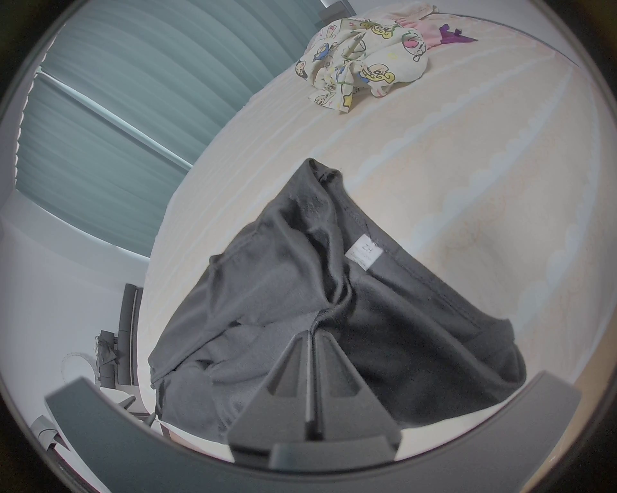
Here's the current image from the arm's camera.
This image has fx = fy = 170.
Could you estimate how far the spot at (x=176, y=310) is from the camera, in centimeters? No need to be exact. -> 23
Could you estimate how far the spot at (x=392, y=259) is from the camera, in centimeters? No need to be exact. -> 10
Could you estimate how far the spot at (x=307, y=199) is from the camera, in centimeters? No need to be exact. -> 14
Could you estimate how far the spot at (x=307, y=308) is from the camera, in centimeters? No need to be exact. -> 10
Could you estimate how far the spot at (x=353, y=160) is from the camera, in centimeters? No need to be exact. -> 15
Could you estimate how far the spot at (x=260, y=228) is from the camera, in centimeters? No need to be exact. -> 14
